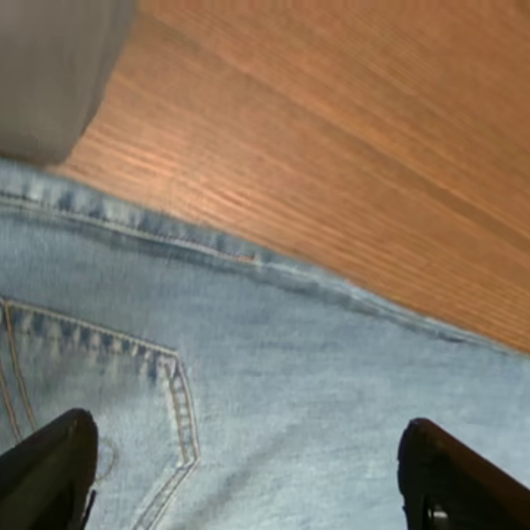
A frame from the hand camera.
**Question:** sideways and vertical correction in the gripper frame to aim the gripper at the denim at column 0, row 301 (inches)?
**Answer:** Go 3.9 inches left and 0.9 inches down.

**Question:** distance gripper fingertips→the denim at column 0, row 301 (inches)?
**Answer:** My estimate: 5.5 inches.

